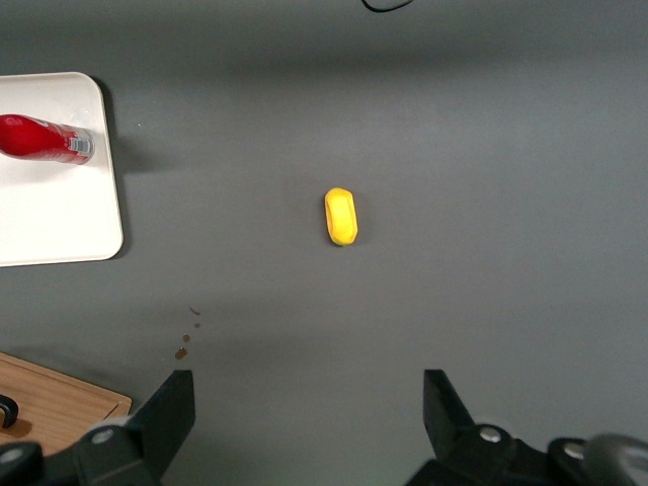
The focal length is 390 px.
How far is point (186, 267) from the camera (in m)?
0.594
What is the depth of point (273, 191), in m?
0.580
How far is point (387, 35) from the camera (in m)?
0.553
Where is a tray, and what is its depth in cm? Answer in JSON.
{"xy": [57, 218], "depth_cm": 57.6}
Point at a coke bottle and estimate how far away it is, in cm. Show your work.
Location: (41, 140)
Opposite edges: (45, 160), (48, 122)
Size in the image = √((48 − 45)² + (160 − 122)²) = 38 px
Physical size ≈ 4.7 cm
Distance from the camera = focal length × physical size / size in the image = 390 × 4.7 / 38 = 48.2 cm
